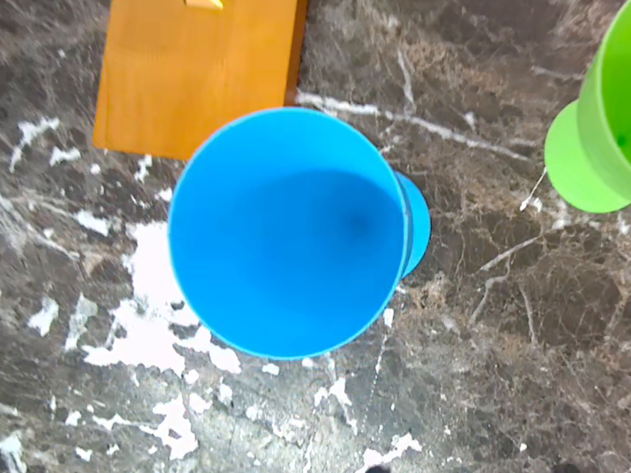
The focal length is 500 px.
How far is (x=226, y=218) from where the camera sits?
0.227 meters

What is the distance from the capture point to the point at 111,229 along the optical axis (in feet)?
1.312

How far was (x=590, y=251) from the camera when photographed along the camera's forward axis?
0.989ft

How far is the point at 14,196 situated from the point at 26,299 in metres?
0.066

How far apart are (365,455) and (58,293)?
0.767ft

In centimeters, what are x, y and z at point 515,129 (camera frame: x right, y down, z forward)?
(13.3, -6.7, 31.4)

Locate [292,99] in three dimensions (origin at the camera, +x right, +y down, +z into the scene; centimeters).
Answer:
(-1.2, -8.7, 35.5)

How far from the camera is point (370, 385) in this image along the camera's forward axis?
1.144 ft

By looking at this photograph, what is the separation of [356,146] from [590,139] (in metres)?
0.094

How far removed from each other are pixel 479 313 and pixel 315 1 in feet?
0.749

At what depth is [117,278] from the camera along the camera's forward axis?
40.0 cm

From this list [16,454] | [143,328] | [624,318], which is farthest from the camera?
[16,454]

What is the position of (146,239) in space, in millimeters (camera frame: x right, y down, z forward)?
(-107, 1, 393)

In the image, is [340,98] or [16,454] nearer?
[340,98]

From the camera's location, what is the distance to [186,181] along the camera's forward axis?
0.202 metres

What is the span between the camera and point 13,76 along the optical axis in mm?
419

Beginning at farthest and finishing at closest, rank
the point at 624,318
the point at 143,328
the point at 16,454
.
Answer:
1. the point at 16,454
2. the point at 143,328
3. the point at 624,318

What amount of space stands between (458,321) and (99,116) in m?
0.264

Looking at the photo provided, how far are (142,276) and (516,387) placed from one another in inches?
10.36

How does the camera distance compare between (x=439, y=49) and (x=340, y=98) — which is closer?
(x=439, y=49)

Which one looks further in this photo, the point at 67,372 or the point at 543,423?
the point at 67,372

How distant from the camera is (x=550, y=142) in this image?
0.306 metres

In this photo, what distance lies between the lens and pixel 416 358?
33.9 cm
